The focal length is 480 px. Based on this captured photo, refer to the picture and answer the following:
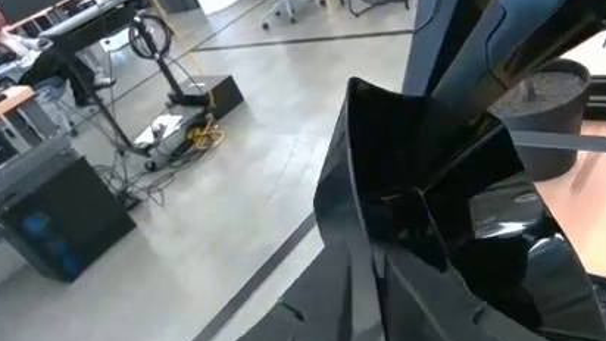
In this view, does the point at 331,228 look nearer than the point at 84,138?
Yes

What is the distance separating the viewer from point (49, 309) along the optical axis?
7.682 feet

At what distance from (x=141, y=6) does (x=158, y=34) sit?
1.679 ft

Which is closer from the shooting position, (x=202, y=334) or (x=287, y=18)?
(x=202, y=334)

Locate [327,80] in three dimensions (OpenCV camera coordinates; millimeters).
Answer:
(170, -616, 3271)

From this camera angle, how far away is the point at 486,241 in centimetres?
16.3

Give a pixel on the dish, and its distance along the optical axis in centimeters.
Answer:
(477,231), 16.4 centimeters

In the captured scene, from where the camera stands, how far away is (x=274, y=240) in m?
2.06

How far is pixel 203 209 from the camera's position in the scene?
253.1 centimetres

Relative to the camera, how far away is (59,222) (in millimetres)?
2395

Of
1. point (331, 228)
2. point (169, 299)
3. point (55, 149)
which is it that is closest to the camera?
point (331, 228)

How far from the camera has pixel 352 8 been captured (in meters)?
4.25

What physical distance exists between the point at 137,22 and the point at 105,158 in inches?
36.31

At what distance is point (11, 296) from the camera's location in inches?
101.71

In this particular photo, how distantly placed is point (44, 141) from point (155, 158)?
66.8 cm

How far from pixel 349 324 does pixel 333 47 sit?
376.9 cm

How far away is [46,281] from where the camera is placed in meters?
2.57

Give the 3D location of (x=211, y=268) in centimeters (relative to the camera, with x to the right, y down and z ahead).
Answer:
(-39.9, 42.9, 209.6)
